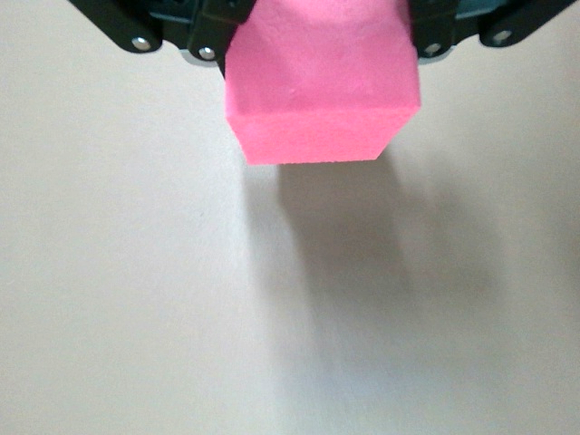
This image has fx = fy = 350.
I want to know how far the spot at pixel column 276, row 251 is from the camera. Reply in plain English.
Approximately 21.5 cm.
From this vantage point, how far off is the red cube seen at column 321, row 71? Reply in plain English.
About 10.7 cm.
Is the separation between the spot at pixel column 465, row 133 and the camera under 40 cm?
Yes.
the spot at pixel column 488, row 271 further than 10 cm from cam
Yes.
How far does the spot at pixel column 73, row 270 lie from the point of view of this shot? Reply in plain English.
Depth: 22.5 cm.
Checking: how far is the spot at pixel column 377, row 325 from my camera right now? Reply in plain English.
I'd estimate 20.4 cm.
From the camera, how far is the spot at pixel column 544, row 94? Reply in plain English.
Its depth is about 21.2 cm.
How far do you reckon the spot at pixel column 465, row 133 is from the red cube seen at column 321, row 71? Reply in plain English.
Approximately 14.5 cm.
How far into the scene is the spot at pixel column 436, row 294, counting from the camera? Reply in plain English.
About 20.3 cm.
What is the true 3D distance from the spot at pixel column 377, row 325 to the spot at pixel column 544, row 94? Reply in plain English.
Just about 17.3 cm.
